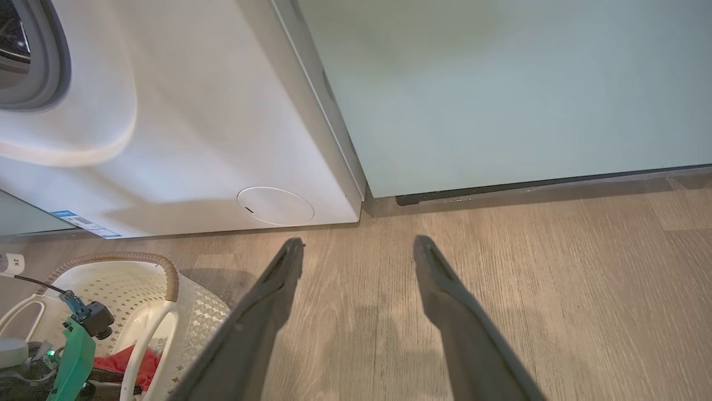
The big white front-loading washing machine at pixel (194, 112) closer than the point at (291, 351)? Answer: yep
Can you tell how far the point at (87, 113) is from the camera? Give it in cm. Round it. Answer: 28 centimeters
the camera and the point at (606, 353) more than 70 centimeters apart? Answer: nope
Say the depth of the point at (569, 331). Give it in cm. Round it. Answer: 30 centimeters
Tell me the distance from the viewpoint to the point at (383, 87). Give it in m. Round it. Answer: 0.22 meters
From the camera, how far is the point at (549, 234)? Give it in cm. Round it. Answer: 36 centimeters
